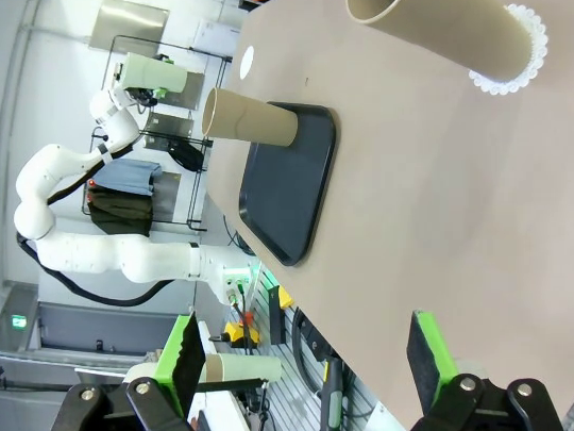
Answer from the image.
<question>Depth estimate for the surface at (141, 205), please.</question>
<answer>13.3 ft.</answer>
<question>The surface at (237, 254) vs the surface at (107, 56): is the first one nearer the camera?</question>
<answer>Yes.</answer>
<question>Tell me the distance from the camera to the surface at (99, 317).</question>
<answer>15.1 ft.</answer>
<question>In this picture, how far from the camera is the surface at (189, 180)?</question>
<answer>14.6 ft.</answer>
